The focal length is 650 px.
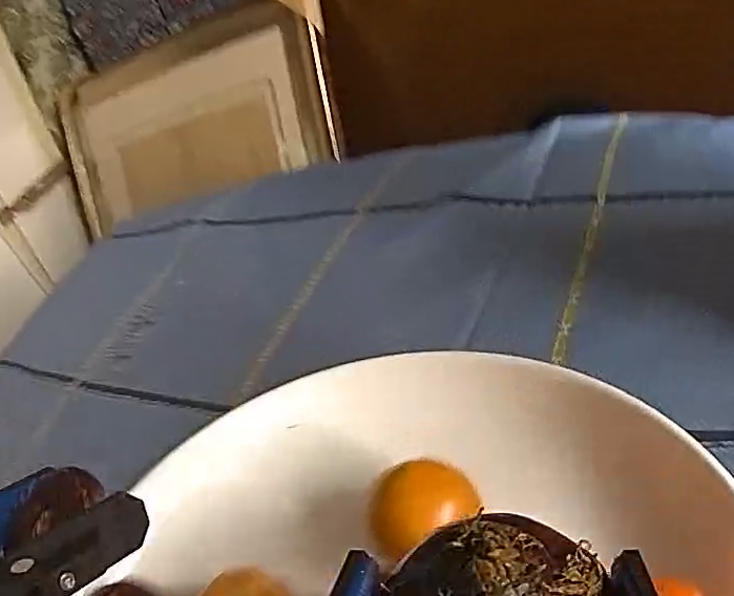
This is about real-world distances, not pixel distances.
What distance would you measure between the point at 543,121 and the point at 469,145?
1.912 feet

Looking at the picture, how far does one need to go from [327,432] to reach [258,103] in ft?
3.059

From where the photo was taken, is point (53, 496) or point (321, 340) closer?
point (53, 496)

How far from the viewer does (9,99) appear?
1.217m

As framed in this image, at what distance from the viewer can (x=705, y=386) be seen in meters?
0.225

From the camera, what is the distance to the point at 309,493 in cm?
24.5

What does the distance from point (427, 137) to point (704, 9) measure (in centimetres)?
48.7

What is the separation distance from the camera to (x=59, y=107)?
128.8 cm

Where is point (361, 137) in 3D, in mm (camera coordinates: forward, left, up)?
(1101, 16, 277)

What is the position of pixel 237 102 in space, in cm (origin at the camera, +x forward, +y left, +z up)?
(109.5, 23.6, 34.7)

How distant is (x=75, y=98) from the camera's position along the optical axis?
126.2 cm

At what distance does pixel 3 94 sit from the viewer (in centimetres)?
120.0

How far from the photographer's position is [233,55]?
1061 mm

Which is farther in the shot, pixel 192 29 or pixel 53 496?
pixel 192 29

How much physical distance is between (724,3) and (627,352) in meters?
0.769

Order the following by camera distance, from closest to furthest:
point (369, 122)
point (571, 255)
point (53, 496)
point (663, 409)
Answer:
point (53, 496) < point (663, 409) < point (571, 255) < point (369, 122)

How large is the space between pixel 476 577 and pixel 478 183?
0.332 m

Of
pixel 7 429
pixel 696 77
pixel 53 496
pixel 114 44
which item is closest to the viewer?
pixel 53 496

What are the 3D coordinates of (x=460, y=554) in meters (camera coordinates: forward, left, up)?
(0.099, -0.015, -0.042)

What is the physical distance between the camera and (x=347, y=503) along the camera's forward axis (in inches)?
9.39

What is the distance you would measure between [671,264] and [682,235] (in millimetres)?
25

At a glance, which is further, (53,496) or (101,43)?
(101,43)

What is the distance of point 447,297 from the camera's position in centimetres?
32.8
